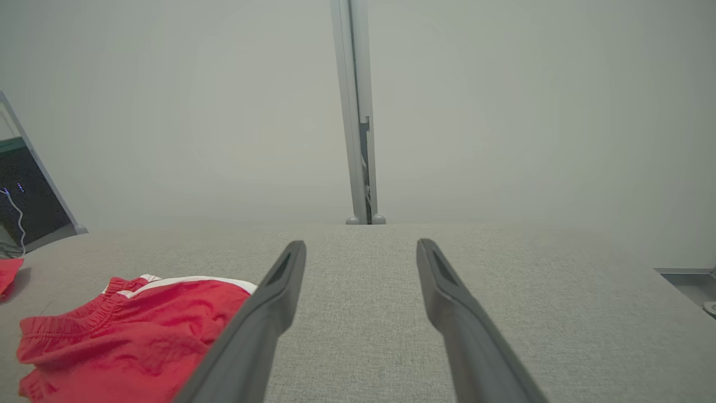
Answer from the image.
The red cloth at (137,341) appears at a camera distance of 0.21 m.
